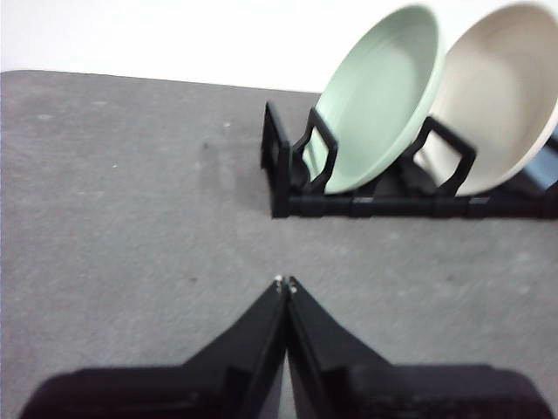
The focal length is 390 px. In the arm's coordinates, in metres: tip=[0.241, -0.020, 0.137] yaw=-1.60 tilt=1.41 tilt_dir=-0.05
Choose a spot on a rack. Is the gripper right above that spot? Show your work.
Rack: at (349, 196)
Going straight down, the gripper lands: below the image
Error right in the image ≈ 0.075 m
Error up in the image ≈ 0.263 m
Image right, in the arm's axes = (cos(yaw), sin(yaw)) = (cos(-1.60), sin(-1.60)) = (-0.029, -1.000)
Image up, in the arm's axes = (-sin(yaw), cos(yaw)) = (1.000, -0.029)
Move = error right × image right + error up × image up = 0.075 × (-0.029, -1.000) + 0.263 × (1.000, -0.029) = (0.261, -0.083) m
New position = tip + move = (0.241, -0.020) + (0.261, -0.083) = (0.502, -0.103) m
Length of the move = √(0.261² + (-0.083)²) = 0.274 m
Lined up (within 0.02 m)? 0.274 ≥ 0.02, so no
